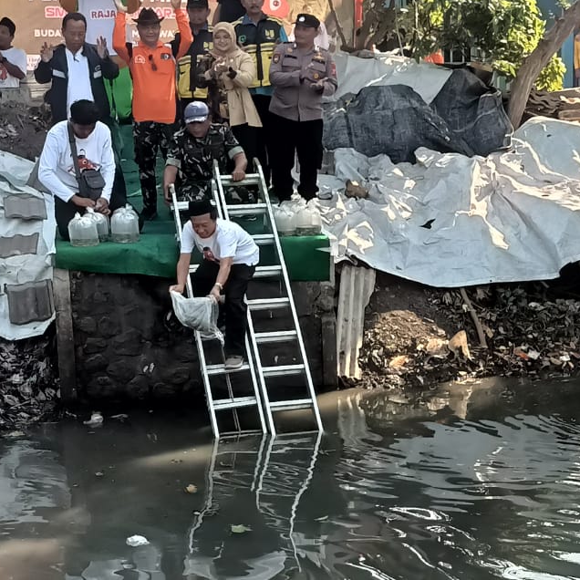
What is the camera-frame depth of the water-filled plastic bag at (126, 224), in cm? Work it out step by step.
Opposite edges: (125, 205), (125, 243)
Actual span across the line of sight: about 29.9 cm
Apparent span = 243 - 205 = 38 px
Focal length: about 1060 px
Distance from the camera = focal length * actual span / apparent span = 1060 * 29.9 / 38 = 834.1 cm
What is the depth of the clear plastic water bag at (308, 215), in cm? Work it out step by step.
Opposite edges: (303, 199), (303, 235)
Actual span across the line of sight: about 30.6 cm
Apparent span = 235 - 199 = 36 px
Distance from the camera = focal length * actual span / apparent span = 1060 * 30.6 / 36 = 901.0 cm
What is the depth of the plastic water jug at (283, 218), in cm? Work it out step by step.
Opposite edges: (283, 202), (286, 235)
Actual span across the line of sight: about 28.3 cm
Apparent span = sqrt((286 - 283)^2 + (235 - 202)^2) = 33 px
Distance from the camera = focal length * actual span / apparent span = 1060 * 28.3 / 33 = 909.0 cm
